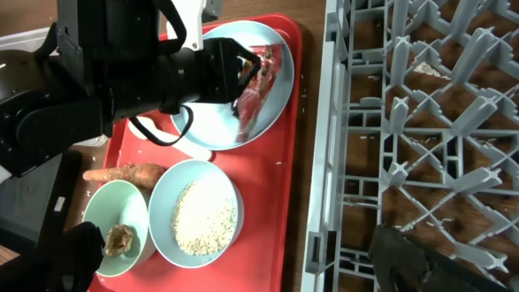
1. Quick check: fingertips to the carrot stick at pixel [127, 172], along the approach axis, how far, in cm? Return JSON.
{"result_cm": 26.6}
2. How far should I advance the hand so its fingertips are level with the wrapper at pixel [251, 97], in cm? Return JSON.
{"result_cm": 26.8}
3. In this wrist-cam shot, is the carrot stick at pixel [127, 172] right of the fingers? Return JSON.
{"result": false}
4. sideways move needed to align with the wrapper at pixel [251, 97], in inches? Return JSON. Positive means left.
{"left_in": -0.7}
